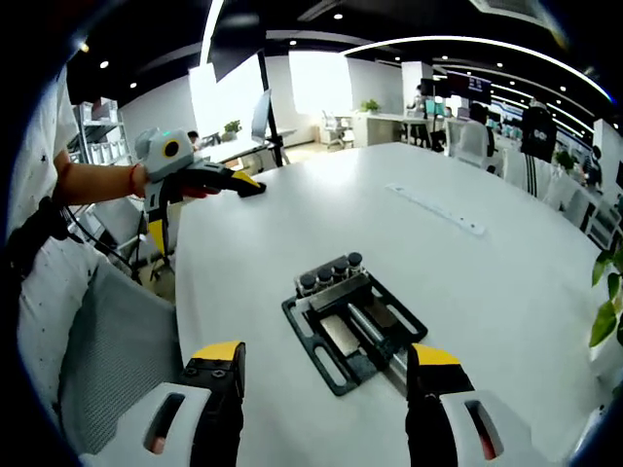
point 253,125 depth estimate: 92 cm
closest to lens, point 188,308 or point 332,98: point 188,308
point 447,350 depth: 20 cm
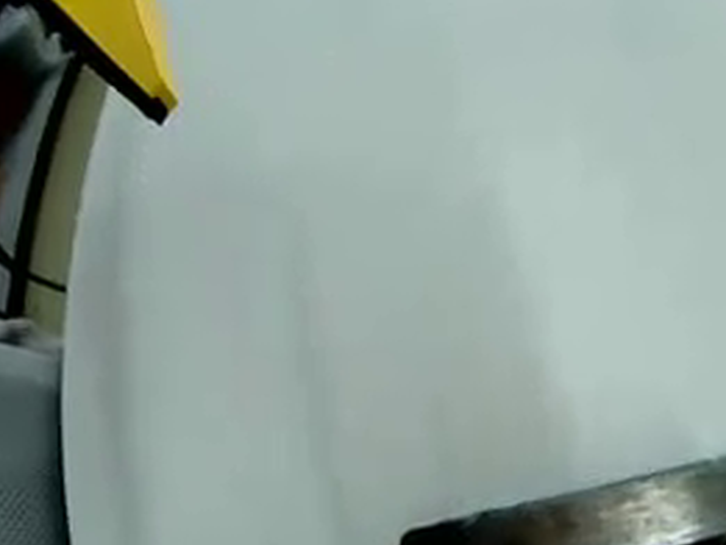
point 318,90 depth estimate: 30 cm
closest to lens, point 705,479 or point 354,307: point 705,479
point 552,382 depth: 20 cm
